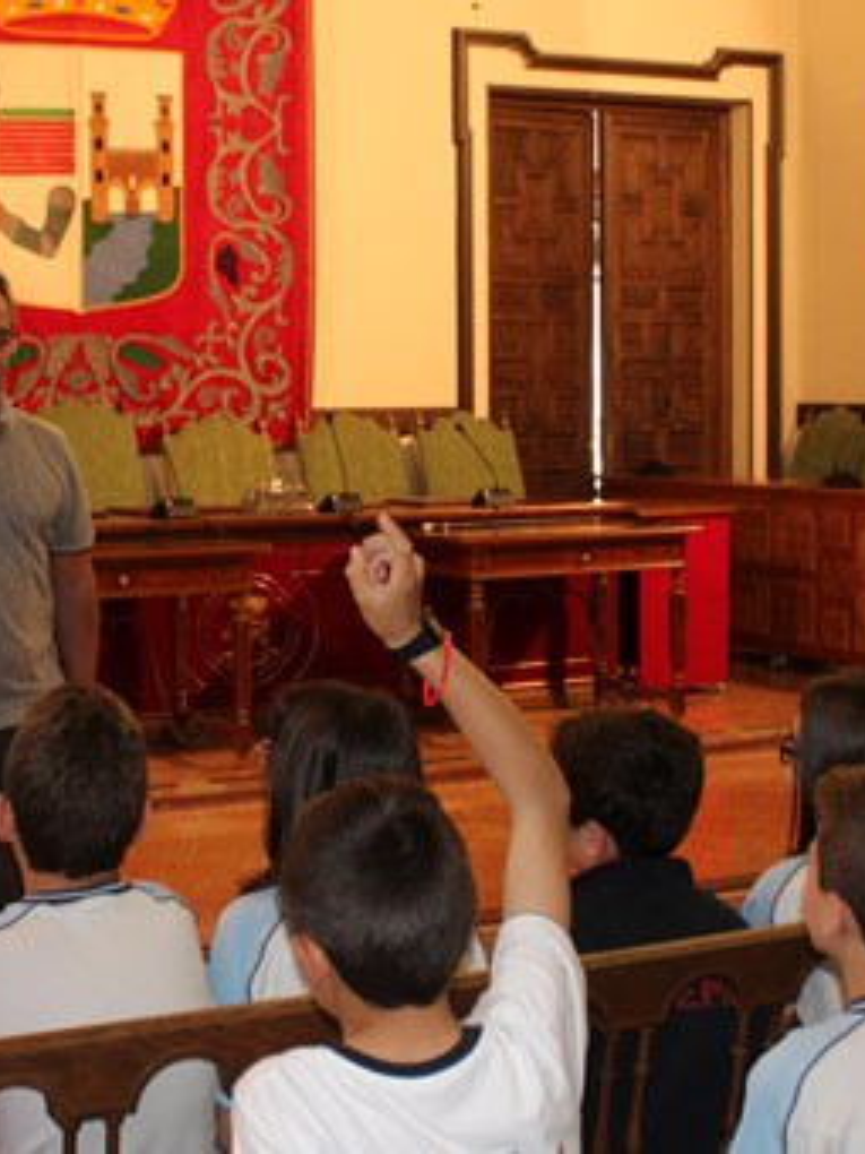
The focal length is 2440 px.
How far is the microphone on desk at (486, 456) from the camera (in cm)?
1039.1
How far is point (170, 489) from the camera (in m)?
9.414
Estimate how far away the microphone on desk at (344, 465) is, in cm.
976.6
